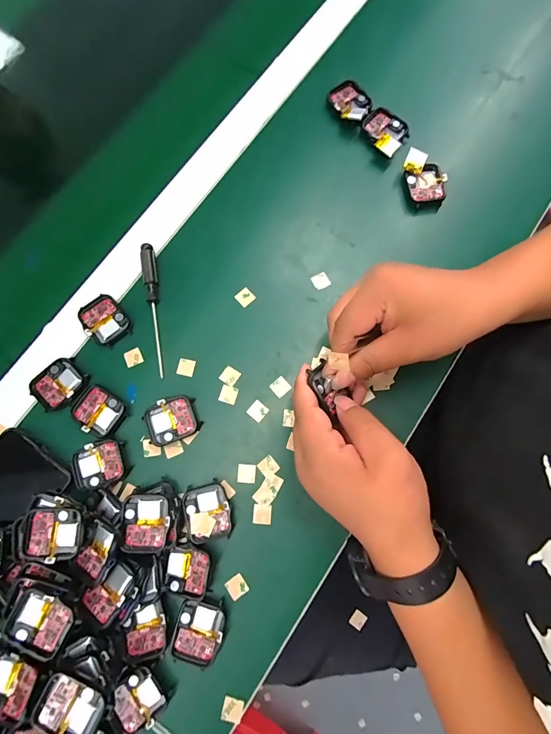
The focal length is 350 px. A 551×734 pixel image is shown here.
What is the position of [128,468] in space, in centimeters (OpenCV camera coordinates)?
(-13.0, 9.0, 30.7)

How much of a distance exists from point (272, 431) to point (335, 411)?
2.64 inches

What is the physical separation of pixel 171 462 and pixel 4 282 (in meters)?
0.249

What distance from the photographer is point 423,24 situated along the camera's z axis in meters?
0.424

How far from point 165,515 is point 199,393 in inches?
4.16

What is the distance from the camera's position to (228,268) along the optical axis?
1.120ft

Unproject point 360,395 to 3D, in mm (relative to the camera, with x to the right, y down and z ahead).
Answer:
(72, 24, 293)

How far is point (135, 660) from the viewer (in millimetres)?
265

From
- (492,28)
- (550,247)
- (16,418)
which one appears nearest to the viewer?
(550,247)

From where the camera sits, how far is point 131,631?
274 mm

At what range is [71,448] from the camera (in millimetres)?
304

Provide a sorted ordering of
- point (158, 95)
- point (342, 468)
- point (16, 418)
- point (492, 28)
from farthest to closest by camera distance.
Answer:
point (492, 28) > point (158, 95) > point (16, 418) > point (342, 468)

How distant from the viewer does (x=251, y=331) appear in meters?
0.331

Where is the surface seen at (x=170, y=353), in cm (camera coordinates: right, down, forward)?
(-10.0, -1.3, 32.8)

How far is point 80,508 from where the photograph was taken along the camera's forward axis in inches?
10.81

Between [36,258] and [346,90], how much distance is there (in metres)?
0.373

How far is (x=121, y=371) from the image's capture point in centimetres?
32.4

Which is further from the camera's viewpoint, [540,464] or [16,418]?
[16,418]

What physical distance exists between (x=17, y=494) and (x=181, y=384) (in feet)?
0.809

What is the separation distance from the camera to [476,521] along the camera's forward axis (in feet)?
0.848

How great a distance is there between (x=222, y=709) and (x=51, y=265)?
1.414 feet

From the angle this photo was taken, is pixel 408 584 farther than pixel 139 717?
No

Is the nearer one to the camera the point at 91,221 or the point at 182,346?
the point at 182,346
